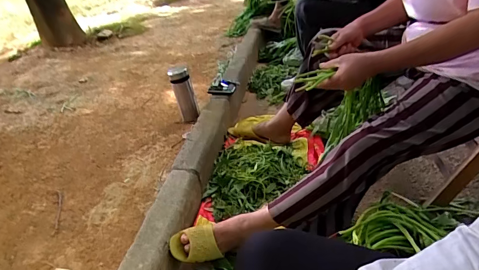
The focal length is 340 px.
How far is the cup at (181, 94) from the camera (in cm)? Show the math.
Edges: (175, 66), (194, 122)
True size ≈ 26.0 cm
Size in pixels = √((194 - 175)² + (122 - 66)²) = 59 px
Distance from the camera = focal length · true size / size in pixels = 340 · 26.0 / 59 = 149.8 cm
